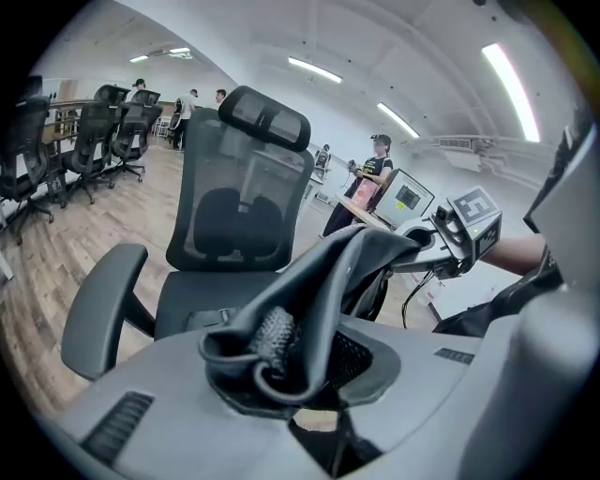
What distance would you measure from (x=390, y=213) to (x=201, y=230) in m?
1.41

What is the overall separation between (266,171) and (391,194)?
1.13m

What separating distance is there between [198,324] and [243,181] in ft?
1.52

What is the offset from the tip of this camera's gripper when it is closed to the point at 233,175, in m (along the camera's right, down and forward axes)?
(-0.238, -0.273, 0.327)

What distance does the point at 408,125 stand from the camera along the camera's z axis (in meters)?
2.31

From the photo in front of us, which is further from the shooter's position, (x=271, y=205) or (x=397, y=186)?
(x=397, y=186)

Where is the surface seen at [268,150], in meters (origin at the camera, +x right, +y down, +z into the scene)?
(-0.124, -0.346, 0.489)

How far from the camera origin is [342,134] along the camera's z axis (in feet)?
11.89

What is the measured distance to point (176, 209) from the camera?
1.16 meters

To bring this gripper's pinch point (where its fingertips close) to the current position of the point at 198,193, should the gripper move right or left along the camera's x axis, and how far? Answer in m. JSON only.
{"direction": "left", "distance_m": 0.329}

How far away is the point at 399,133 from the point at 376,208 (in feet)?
14.83

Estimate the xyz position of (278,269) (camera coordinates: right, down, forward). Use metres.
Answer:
(-0.103, 0.143, 0.658)

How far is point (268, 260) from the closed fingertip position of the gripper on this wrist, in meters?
0.52

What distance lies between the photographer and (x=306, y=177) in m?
0.60

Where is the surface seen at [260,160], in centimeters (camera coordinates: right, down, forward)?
(-15.2, -29.6, 48.1)

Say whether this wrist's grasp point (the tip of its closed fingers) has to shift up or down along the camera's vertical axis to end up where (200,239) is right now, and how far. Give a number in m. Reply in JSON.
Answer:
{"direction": "up", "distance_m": 0.053}

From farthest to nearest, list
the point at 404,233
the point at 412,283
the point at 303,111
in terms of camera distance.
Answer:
the point at 303,111 > the point at 412,283 > the point at 404,233

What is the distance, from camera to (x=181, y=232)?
1.189 ft

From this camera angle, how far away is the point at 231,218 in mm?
460

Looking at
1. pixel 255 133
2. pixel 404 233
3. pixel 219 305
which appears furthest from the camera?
pixel 255 133

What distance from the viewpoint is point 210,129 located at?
35.0 centimetres

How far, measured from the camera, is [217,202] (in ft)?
1.38

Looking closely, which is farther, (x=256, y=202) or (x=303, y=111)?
(x=303, y=111)

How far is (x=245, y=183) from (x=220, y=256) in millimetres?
280

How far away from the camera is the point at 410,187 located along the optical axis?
3.345 feet

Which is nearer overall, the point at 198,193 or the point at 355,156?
the point at 198,193

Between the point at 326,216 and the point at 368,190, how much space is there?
2.26 meters
